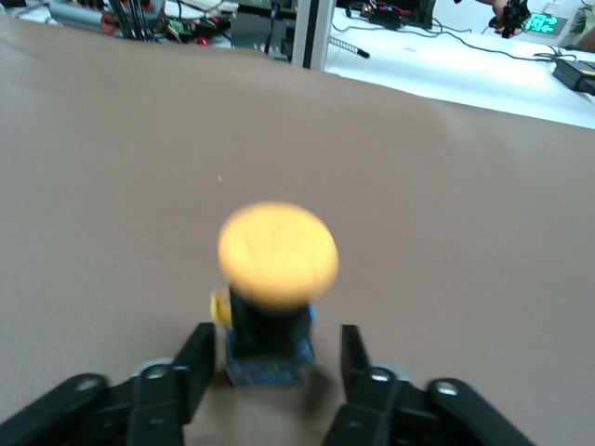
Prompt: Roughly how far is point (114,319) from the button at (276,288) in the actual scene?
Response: 10.5 cm

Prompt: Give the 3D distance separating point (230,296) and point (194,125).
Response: 24.0 cm

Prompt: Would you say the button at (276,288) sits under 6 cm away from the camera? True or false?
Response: False

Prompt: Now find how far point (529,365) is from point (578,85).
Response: 67.3 cm

